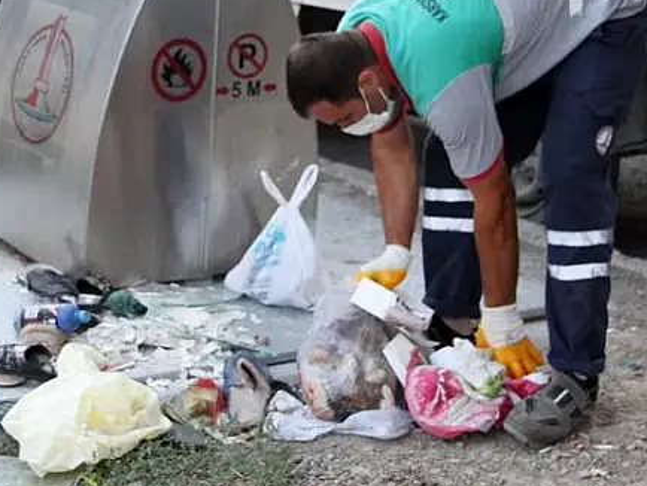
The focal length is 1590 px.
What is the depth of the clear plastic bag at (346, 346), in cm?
414.8
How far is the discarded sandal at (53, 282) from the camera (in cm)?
487.5
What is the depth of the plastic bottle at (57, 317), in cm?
458.6
